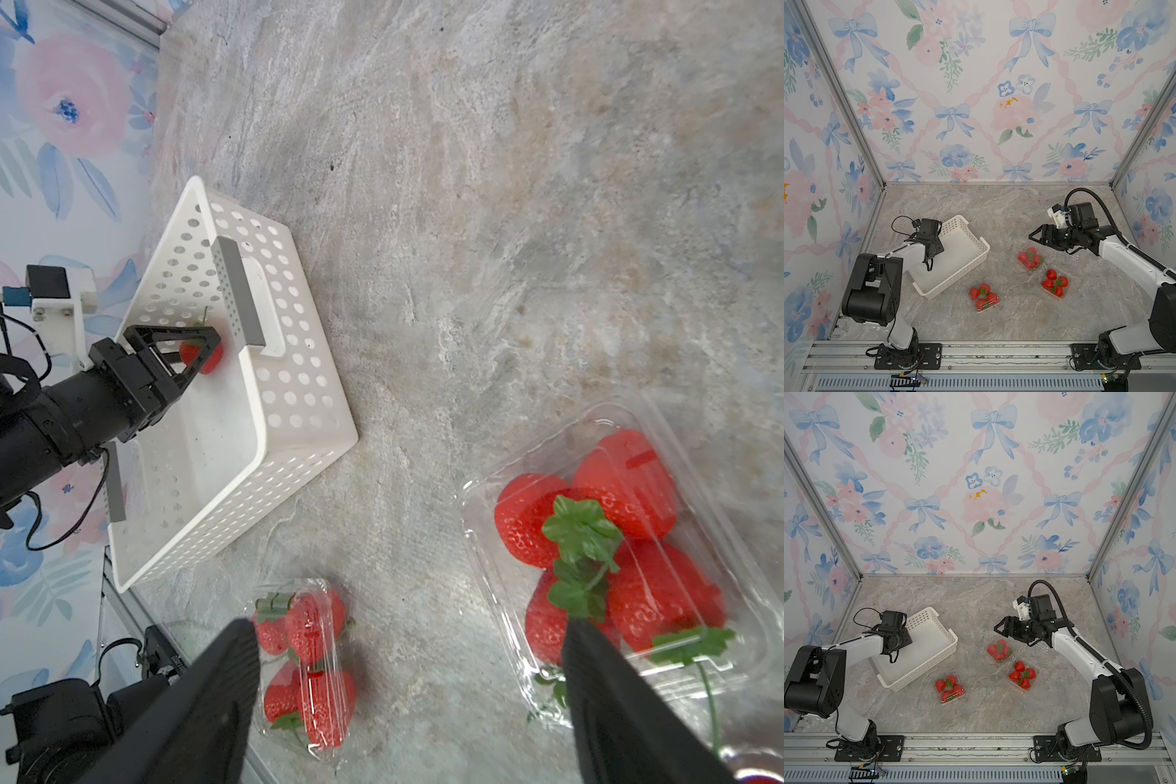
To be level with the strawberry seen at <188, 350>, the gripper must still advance 33.9 centimetres.
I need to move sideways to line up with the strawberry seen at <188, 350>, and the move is 22.7 centimetres left.
